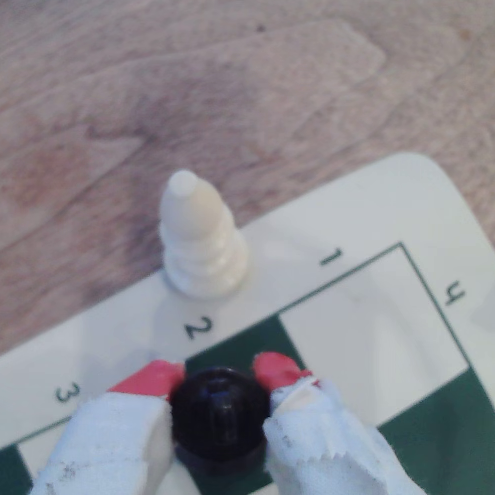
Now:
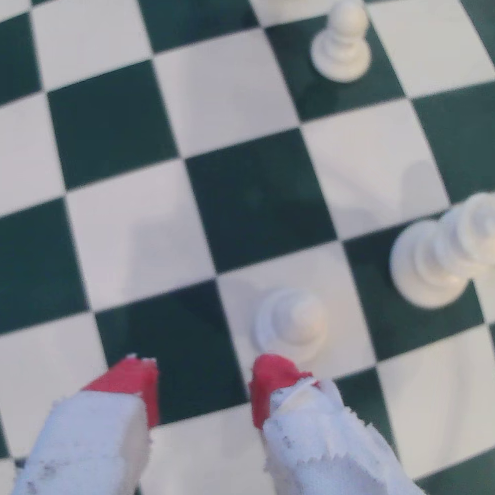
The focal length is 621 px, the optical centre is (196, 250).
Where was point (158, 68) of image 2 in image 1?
out of view
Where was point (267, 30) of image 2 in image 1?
out of view
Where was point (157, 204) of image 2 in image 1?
out of view
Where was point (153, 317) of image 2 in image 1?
out of view
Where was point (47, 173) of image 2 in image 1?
out of view
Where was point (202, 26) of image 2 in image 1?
out of view
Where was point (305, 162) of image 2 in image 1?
out of view
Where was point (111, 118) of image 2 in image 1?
out of view
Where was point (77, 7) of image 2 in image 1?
out of view
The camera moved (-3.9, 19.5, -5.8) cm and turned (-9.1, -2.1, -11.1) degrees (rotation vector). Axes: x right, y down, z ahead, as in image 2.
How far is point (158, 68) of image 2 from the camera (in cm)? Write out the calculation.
Same point in image 1: out of view, so can't triangulate
Depth by eye ≈ 18.8 cm
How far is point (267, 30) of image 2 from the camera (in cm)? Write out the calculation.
Same point in image 1: out of view, so can't triangulate
Depth by eye ≈ 18.8 cm
